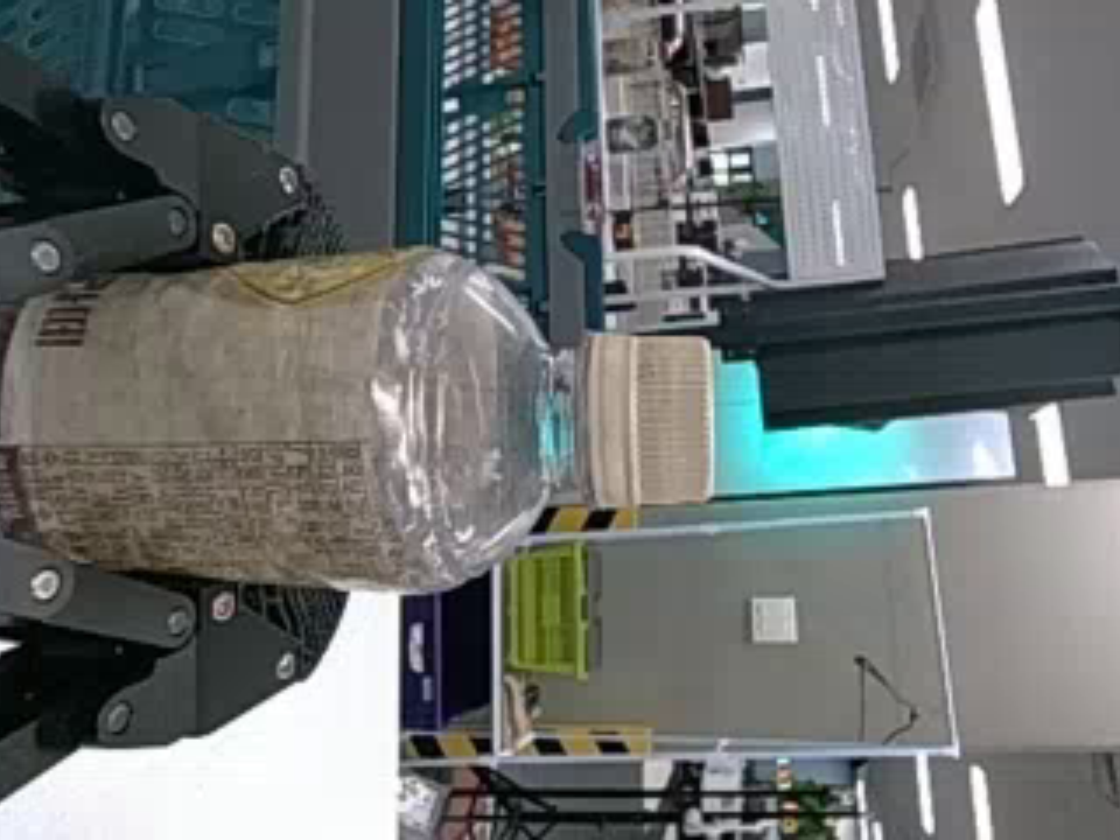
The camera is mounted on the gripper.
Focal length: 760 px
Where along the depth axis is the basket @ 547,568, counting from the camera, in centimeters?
196 centimeters

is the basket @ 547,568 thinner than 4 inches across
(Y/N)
N

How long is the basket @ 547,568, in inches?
12 inches

